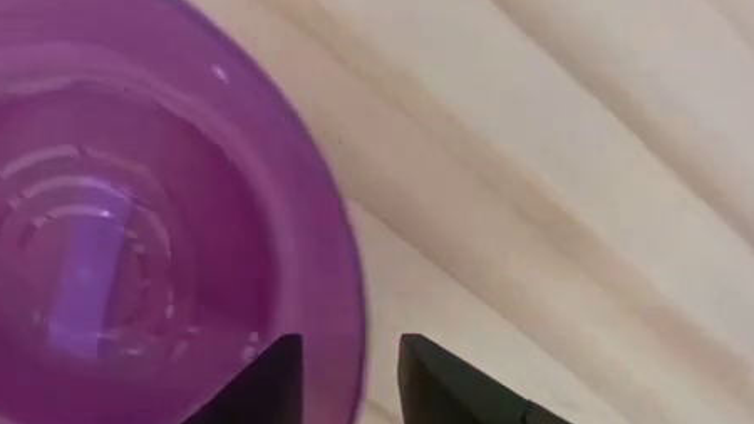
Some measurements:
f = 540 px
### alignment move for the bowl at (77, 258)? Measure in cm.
left: 6.3 centimetres, up: 1.3 centimetres

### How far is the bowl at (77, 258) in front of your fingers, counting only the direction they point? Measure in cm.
~2.1 centimetres

